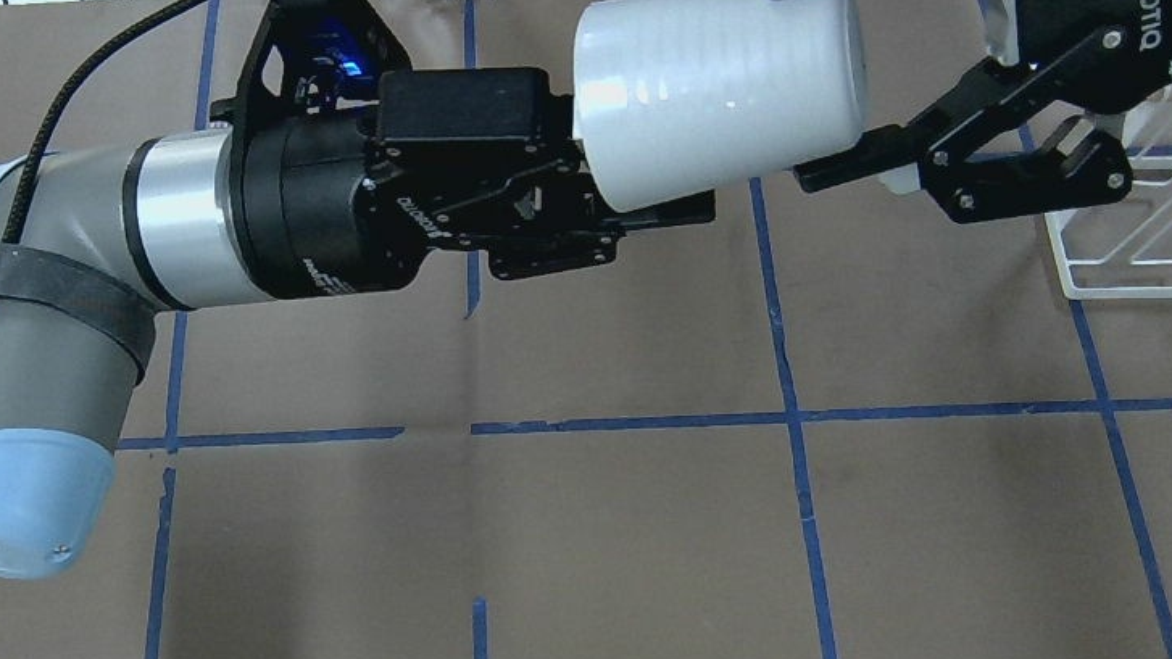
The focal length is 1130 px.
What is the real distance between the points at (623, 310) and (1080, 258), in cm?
37.1
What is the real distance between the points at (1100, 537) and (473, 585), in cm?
46.1
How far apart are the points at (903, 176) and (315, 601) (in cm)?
55.6
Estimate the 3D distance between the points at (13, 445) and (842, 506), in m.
0.616
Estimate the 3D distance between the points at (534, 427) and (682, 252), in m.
0.206
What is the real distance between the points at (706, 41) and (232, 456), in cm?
60.1
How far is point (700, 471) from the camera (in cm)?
86.2
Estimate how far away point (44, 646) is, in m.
0.831
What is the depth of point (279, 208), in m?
0.439
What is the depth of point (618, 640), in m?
0.807
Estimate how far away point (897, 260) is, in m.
0.925
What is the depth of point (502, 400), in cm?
89.6
